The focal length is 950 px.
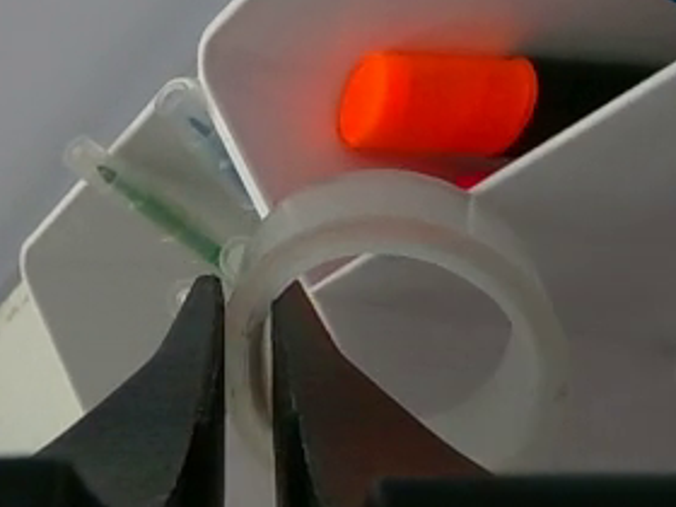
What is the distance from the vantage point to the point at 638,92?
0.129m

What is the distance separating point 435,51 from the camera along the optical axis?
0.604 ft

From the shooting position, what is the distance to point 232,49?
0.581 feet

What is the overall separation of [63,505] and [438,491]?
0.044ft

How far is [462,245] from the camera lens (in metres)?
0.146

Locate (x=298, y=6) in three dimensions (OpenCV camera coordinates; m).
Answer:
(-0.007, -0.045, 0.170)

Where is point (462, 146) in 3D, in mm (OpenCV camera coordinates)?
(24, -21, 189)

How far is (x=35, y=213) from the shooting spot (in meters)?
0.618

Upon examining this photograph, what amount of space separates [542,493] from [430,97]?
0.495 feet

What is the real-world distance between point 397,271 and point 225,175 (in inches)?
1.94

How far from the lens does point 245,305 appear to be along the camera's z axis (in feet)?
0.439

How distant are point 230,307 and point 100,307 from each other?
0.420ft

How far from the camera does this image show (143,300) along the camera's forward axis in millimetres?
255

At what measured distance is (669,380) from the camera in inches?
9.36

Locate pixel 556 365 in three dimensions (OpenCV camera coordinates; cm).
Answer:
(3.4, 1.7, 15.6)

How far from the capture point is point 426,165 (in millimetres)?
198
